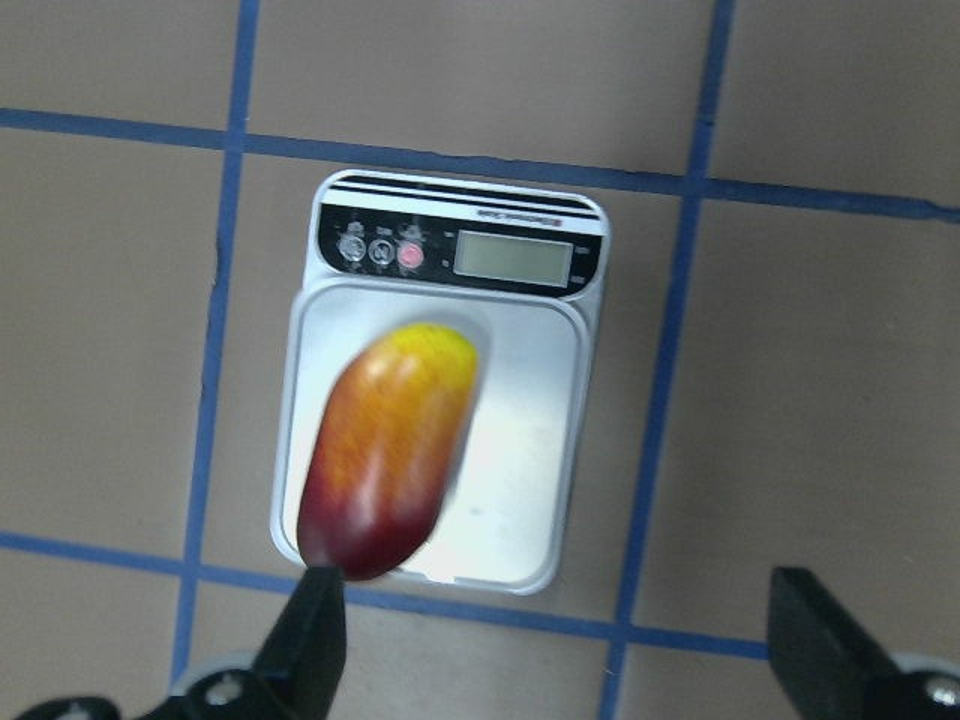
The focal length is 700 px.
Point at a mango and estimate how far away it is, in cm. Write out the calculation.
Position in the image: (395, 419)
Opposite edges: (346, 578), (424, 323)
Span in pixels = sqrt((424 - 346)**2 + (578 - 323)**2) = 267 px
True span ~ 11.2 cm
Depth = focal length * true span / span in pixels = 700 * 11.2 / 267 = 29.4 cm
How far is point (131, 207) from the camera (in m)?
0.369
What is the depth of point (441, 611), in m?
0.374
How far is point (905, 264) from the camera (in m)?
0.349
